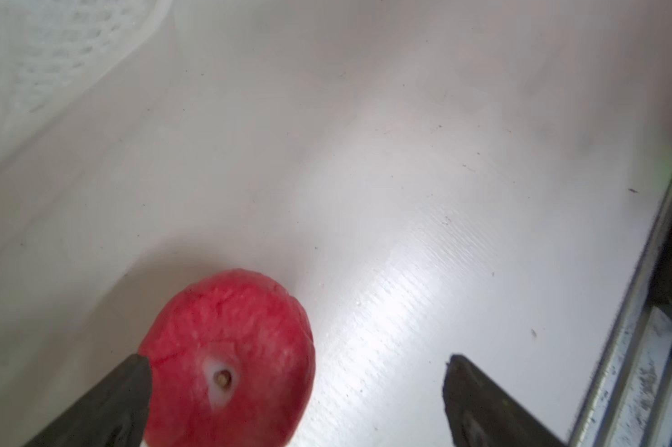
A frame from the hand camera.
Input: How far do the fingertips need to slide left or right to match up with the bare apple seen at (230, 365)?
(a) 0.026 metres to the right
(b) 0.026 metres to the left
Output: (b) 0.026 metres to the left
